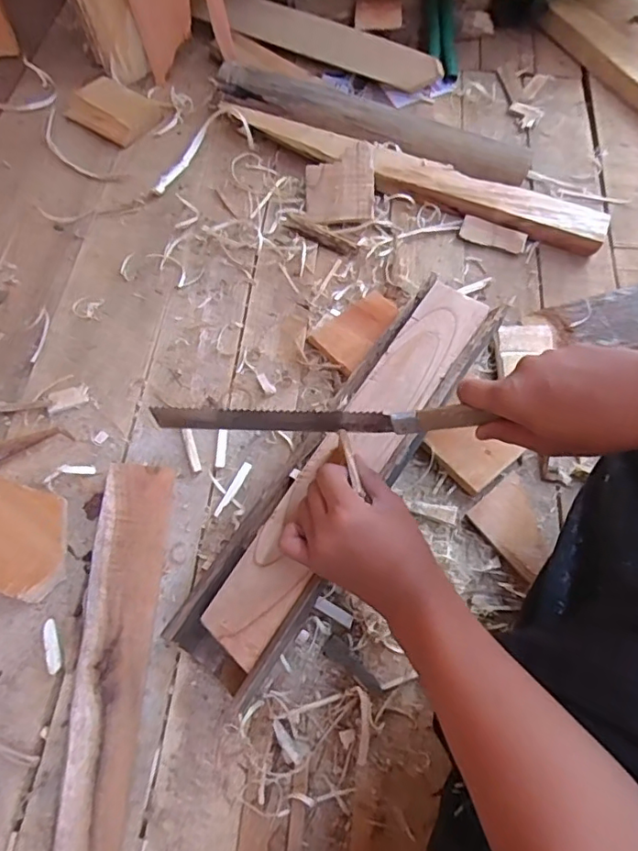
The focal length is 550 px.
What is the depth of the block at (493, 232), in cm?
67.7
